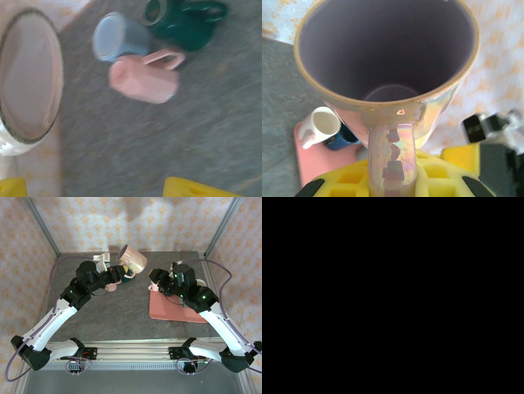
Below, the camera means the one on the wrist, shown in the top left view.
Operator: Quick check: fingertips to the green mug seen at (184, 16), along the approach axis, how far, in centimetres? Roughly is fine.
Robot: The green mug seen at (184, 16): 35 cm.
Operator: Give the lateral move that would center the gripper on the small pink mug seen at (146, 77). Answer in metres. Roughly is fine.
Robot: Close to 0.09 m to the right.
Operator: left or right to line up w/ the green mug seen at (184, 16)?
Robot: Right, that's it.
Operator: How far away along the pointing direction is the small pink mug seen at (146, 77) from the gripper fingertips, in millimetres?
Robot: 355 mm in the pointing direction.
